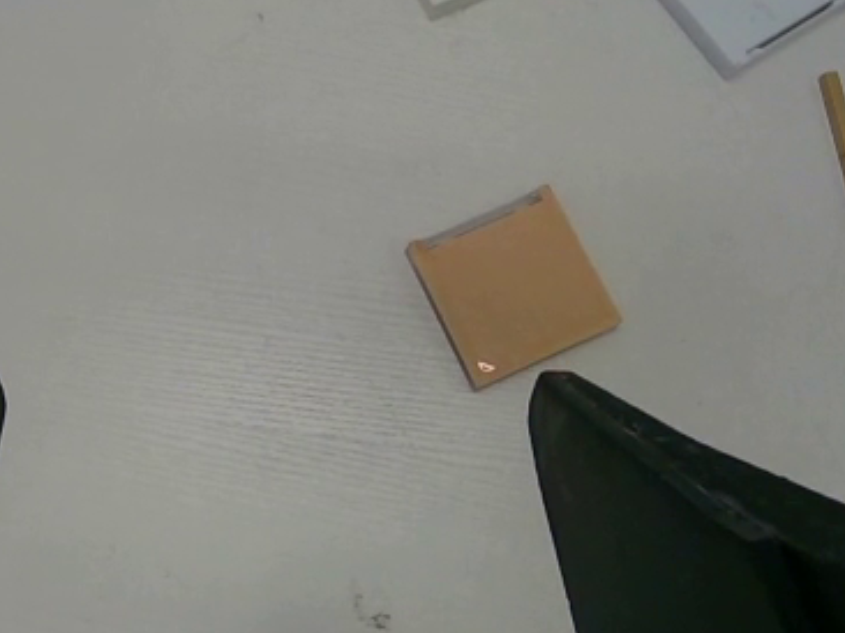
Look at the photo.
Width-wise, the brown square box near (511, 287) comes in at 6.6 centimeters.
